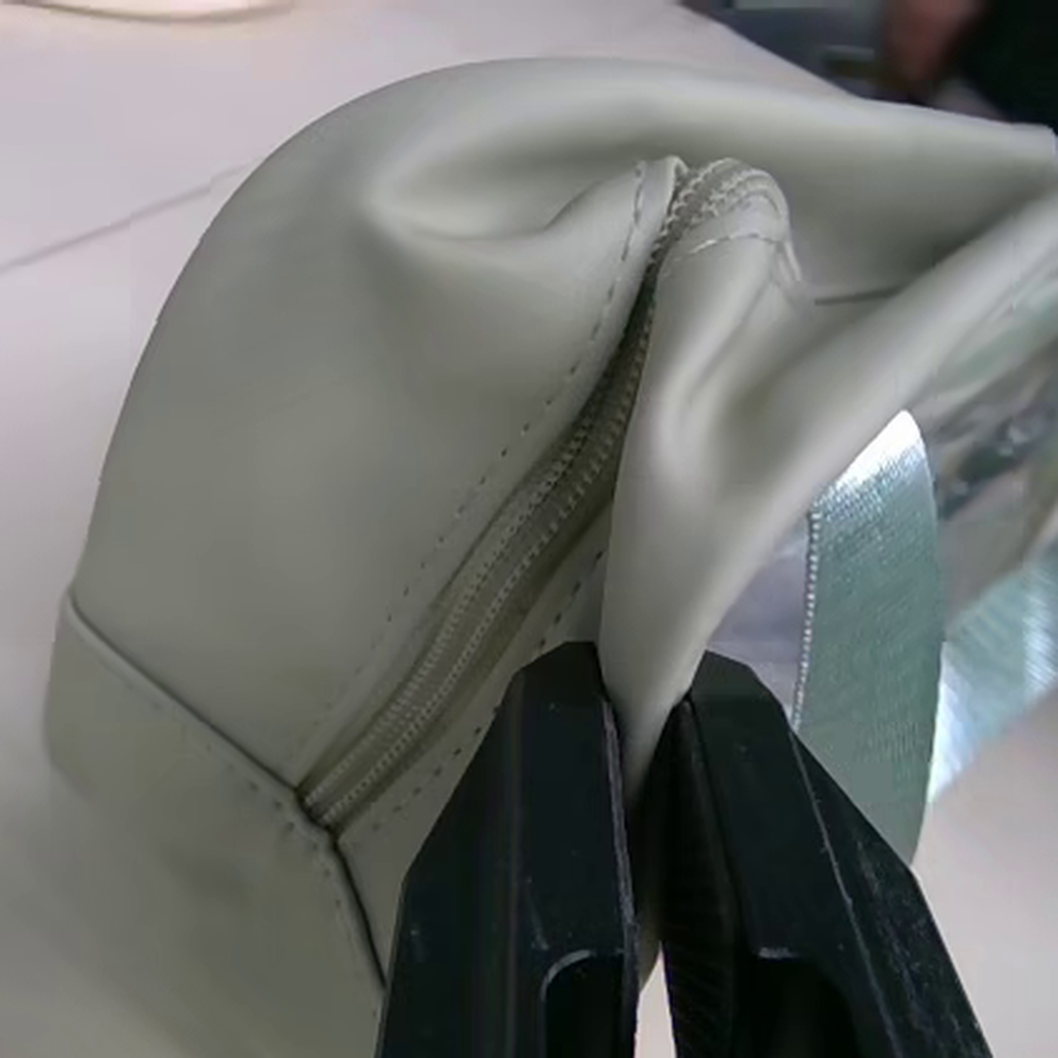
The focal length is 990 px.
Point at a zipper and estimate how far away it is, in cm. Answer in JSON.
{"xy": [567, 490], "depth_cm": 9.5}
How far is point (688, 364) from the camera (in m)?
0.089
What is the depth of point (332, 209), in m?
0.098
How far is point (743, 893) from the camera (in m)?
0.063
